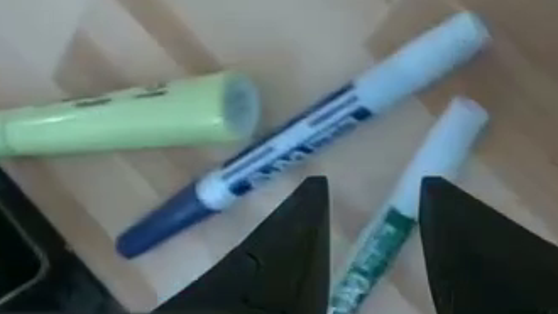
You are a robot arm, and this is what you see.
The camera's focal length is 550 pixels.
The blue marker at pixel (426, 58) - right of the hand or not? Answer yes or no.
yes
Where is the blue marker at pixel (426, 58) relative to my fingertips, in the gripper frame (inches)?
right by 0.4in; up by 1.0in; forward by 0.5in
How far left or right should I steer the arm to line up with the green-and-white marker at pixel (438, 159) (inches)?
right by 0.7in
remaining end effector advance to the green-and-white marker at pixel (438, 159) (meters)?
approximately 0.020m
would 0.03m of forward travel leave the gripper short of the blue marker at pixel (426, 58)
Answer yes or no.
no
